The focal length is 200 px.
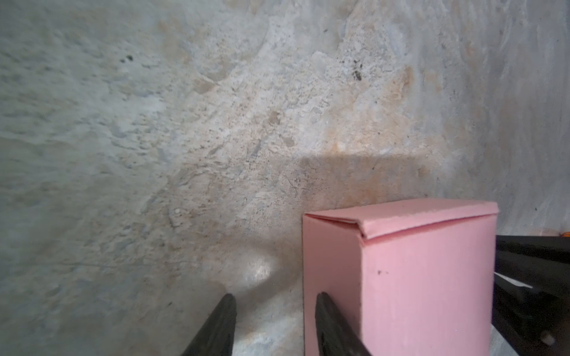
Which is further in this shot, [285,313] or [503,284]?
[503,284]

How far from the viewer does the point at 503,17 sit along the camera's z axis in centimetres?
18.1

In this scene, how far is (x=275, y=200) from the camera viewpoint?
104mm

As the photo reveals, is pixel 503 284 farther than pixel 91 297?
Yes

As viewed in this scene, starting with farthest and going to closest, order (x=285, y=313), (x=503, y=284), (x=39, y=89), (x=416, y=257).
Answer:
(x=503, y=284), (x=285, y=313), (x=416, y=257), (x=39, y=89)

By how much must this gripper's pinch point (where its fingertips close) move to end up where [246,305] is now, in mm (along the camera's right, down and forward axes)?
(-14, 4, 7)

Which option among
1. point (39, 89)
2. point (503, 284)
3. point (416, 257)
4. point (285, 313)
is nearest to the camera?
point (39, 89)

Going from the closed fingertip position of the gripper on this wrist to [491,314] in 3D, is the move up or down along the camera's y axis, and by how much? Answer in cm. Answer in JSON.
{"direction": "down", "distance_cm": 2.6}

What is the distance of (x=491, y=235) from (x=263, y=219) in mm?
134

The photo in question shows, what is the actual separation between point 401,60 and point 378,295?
5.56 inches

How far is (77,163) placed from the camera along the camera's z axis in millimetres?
73

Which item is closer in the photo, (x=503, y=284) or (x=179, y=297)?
(x=179, y=297)

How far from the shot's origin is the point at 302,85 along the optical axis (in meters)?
0.107

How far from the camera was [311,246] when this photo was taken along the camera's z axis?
0.104m

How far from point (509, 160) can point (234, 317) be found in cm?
29.6

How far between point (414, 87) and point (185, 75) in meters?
0.151

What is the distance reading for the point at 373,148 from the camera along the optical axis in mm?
130

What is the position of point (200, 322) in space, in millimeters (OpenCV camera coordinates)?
(-34, 58, 93)

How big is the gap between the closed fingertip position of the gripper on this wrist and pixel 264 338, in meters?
0.026

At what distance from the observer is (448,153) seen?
6.44 inches

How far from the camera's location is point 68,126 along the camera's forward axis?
0.233 ft

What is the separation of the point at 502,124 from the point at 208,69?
27.4 cm

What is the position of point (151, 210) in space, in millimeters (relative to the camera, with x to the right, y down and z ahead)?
(-51, 8, 83)

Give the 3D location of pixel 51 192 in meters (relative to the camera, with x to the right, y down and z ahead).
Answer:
(-0.079, 0.001, 0.070)

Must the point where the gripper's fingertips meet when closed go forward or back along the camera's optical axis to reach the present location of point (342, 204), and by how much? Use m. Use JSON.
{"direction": "forward", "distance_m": 0.028}

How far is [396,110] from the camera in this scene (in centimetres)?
13.6
